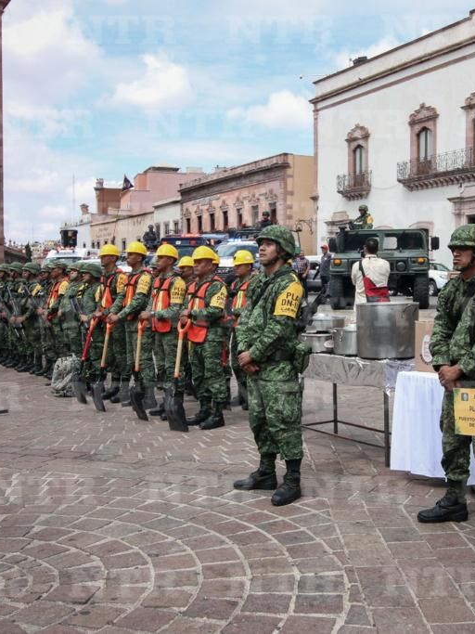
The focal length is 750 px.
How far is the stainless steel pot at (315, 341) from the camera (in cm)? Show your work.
Opposite edges: (303, 342), (333, 342)
Real span ≈ 28.2 cm
Span in pixels = 333 - 303 = 30 px
Distance = focal length × real span / span in pixels = 750 × 28.2 / 30 = 705.0 cm
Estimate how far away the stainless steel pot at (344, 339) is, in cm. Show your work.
Opposite edges: (345, 326), (345, 356)
Real span ≈ 26.6 cm
Span in pixels = 356 - 326 = 30 px
Distance = focal length × real span / span in pixels = 750 × 26.6 / 30 = 665.0 cm
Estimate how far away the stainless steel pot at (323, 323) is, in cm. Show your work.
Opposite edges: (308, 324), (344, 325)
Real span ≈ 35.1 cm
Span in pixels = √((344 - 308)² + (325 - 324)²) = 36 px
Distance = focal length × real span / span in pixels = 750 × 35.1 / 36 = 731.2 cm
